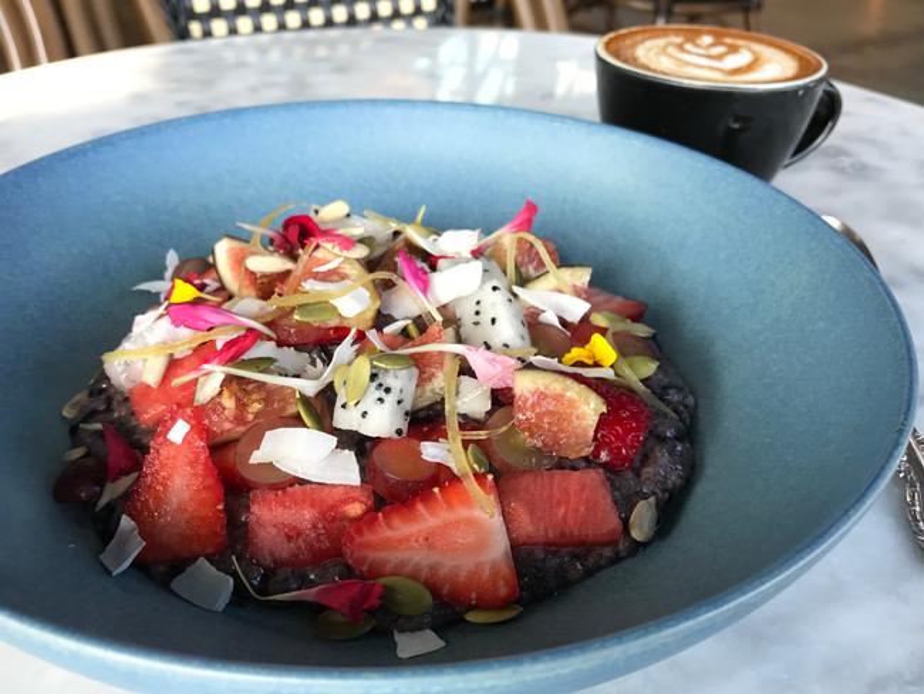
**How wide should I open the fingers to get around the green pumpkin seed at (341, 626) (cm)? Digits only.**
0.6

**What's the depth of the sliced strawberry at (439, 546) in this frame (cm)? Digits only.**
29.7

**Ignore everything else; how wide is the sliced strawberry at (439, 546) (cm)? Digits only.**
2.7

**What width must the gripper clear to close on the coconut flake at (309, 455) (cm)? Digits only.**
1.2

